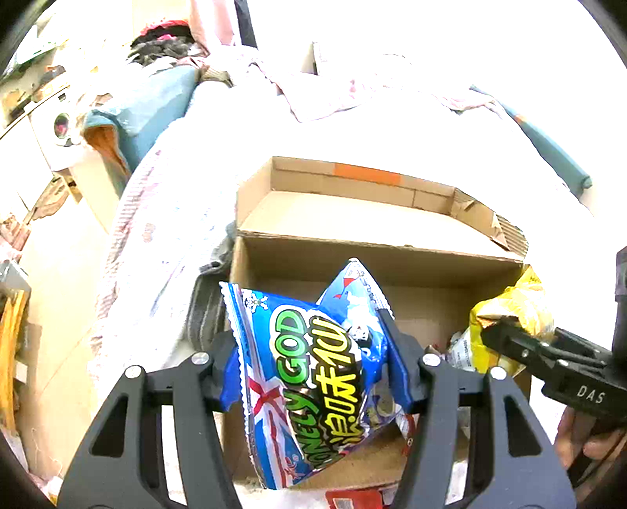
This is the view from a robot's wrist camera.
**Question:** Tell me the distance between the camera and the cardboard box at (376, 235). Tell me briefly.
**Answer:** About 0.186 meters from the camera.

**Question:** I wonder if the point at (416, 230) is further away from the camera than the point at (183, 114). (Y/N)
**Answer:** N

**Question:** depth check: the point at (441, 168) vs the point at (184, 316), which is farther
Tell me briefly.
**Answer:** Probably the point at (441, 168).

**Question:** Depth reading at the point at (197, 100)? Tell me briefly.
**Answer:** Estimated at 0.471 meters.

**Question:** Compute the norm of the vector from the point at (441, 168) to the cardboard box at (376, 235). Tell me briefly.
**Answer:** Around 0.437 meters, point to point.

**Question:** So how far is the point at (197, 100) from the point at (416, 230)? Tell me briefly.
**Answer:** Estimated: 0.594 meters.

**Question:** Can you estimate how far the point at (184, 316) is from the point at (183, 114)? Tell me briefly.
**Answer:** Roughly 0.492 meters in a straight line.

